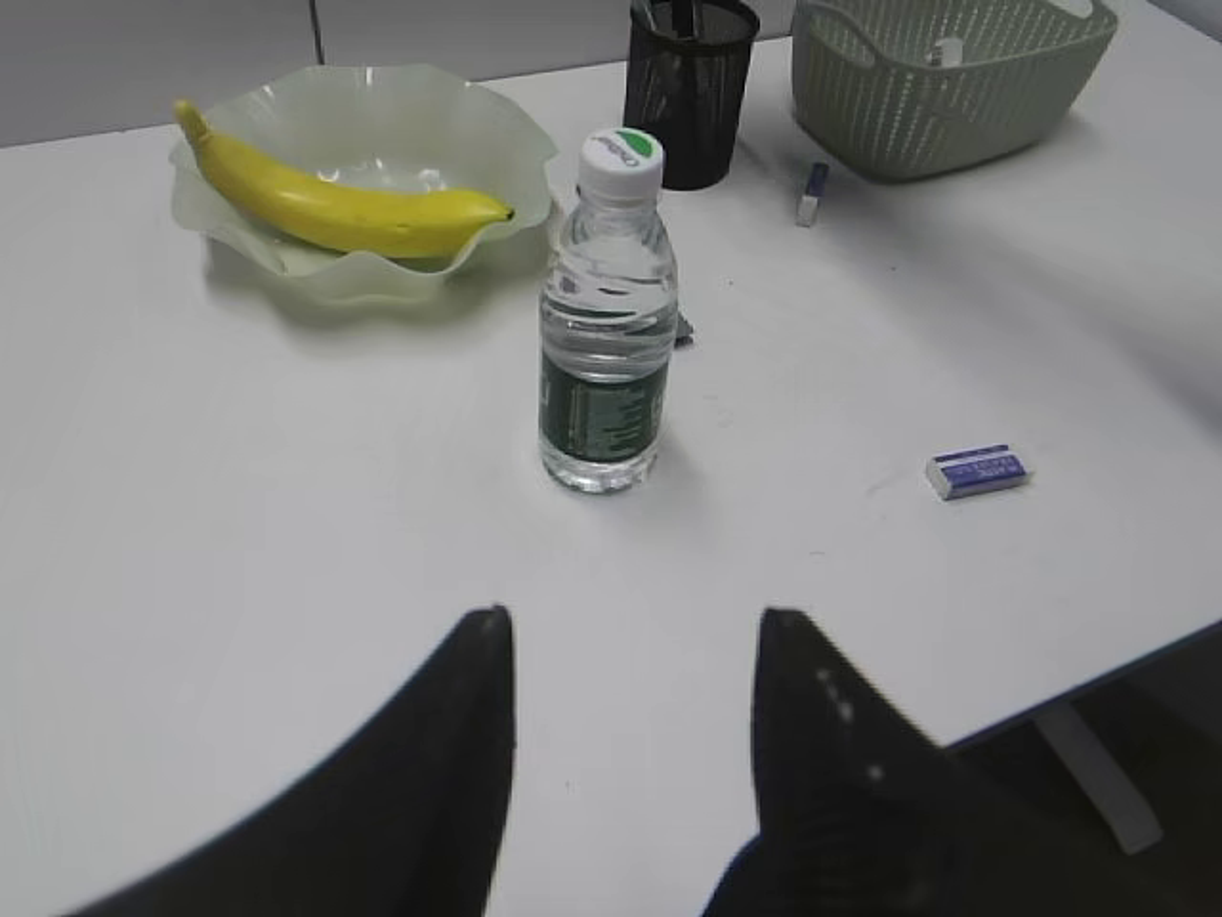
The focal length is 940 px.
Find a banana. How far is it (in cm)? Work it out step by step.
Location: (340, 218)
Endpoints: (195, 155), (468, 240)
Span in pixels = √((468 - 195)² + (240 - 155)²) = 286 px
Physical span ≈ 15.9 cm
Depth = focal length × physical span / span in pixels = 940 × 15.9 / 286 = 52.3 cm
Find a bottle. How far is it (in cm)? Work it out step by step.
Location: (608, 304)
Endpoints: (541, 309), (676, 311)
Span in pixels = √((676 - 541)² + (311 - 309)²) = 135 px
Physical span ≈ 5.6 cm
Depth = focal length × physical span / span in pixels = 940 × 5.6 / 135 = 39.0 cm
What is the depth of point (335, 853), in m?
0.068
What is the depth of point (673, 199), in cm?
62.8
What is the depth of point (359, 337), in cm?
51.6
